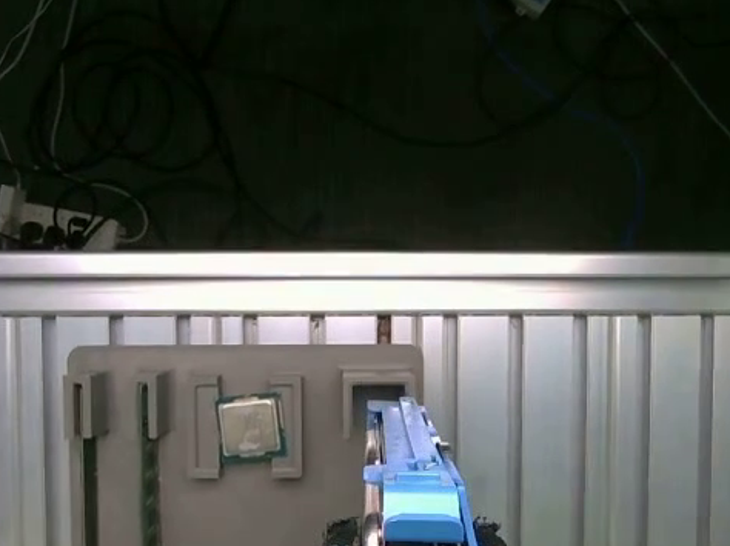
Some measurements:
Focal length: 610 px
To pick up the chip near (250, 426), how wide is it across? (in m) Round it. about 0.04 m
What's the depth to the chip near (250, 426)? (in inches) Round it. about 14 in
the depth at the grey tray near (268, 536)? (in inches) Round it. about 14 in
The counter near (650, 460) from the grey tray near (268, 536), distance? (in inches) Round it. about 9 in
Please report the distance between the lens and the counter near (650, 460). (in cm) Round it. about 37 cm
